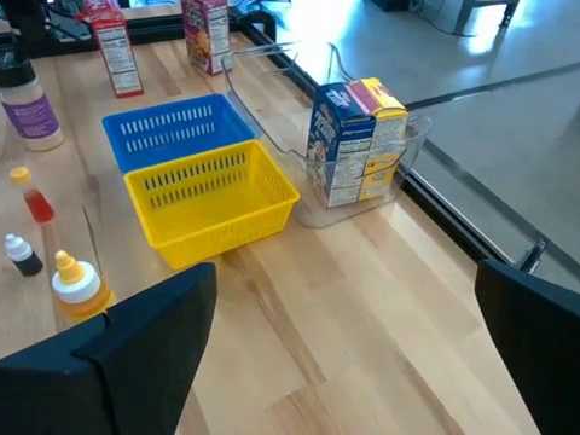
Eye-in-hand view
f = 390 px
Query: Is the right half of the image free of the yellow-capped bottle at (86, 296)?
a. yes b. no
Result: a. yes
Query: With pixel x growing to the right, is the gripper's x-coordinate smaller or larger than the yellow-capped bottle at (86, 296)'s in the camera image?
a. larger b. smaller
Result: a. larger
